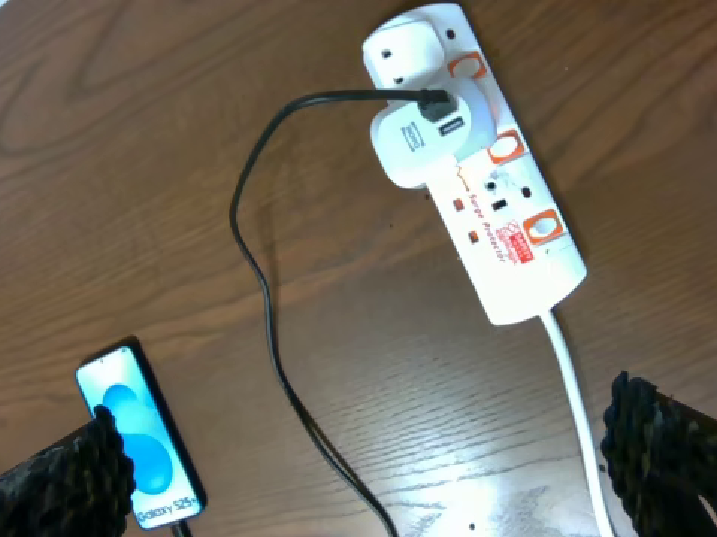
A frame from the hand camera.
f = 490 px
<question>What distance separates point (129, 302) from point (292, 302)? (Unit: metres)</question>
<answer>0.154 metres</answer>
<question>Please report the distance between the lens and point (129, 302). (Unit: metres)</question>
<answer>0.415 metres</answer>
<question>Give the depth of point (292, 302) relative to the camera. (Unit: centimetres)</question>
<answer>37.1 centimetres</answer>
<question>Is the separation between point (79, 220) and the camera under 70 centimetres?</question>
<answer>yes</answer>
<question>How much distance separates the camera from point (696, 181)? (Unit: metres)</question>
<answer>0.290 metres</answer>
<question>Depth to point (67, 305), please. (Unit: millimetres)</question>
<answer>435 millimetres</answer>
